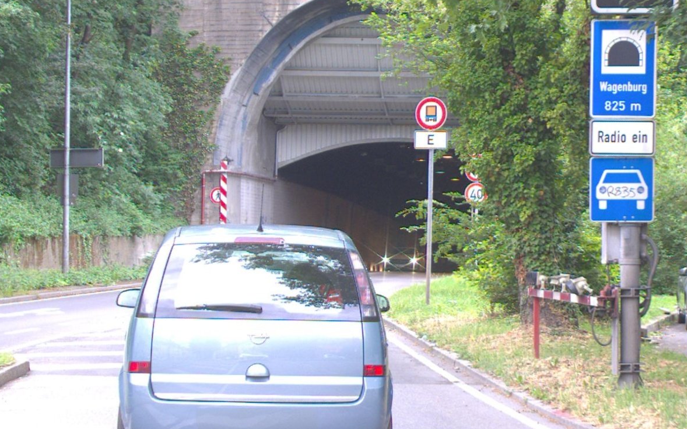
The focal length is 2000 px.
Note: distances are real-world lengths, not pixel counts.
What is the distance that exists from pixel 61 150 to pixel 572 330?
31.8 m

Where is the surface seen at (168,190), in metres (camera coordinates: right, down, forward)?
(-6.00, -0.82, 68.77)

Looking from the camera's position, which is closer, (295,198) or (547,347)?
(547,347)

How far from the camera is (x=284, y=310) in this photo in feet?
37.6

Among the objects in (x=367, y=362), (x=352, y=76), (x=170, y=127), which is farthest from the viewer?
(x=352, y=76)

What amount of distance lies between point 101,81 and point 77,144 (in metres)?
2.57

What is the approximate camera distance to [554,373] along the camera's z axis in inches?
817

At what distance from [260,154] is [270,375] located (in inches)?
2544

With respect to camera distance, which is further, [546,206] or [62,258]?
[62,258]

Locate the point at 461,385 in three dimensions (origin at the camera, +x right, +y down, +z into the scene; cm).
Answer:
(125, 180, 2107)

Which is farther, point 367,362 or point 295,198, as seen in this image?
point 295,198

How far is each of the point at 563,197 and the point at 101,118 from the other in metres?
34.5

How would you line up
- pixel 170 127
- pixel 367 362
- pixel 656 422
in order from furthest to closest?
1. pixel 170 127
2. pixel 656 422
3. pixel 367 362

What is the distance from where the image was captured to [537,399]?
61.1 feet

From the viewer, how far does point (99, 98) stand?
58.2 metres

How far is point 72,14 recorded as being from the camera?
5221 cm

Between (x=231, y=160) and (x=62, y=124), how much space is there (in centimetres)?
1818

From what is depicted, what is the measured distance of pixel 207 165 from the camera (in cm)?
7340

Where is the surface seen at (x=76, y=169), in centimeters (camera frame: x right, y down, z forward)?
(-793, -131, 5966)

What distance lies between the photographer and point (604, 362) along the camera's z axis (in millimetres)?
21636

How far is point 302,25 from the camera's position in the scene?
74.1 metres

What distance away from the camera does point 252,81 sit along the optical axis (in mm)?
73368

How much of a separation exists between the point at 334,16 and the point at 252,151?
5.93 m
